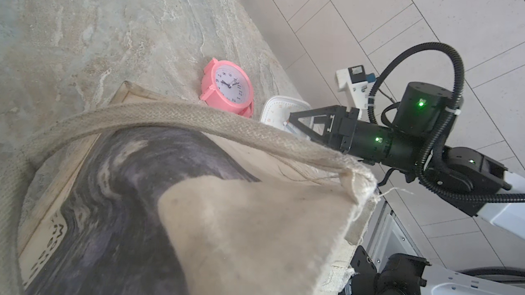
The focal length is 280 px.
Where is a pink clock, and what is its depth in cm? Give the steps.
Location: (228, 93)
Edges: (202, 78), (253, 94)
Size in pixels = √((253 − 202)² + (94 − 78)²) = 53 px
Physical size ≈ 11.4 cm
Depth = focal length × physical size / size in pixels = 280 × 11.4 / 53 = 60.2 cm
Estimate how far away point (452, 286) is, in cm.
43.6
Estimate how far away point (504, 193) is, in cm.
35.8
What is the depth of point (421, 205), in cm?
71.8
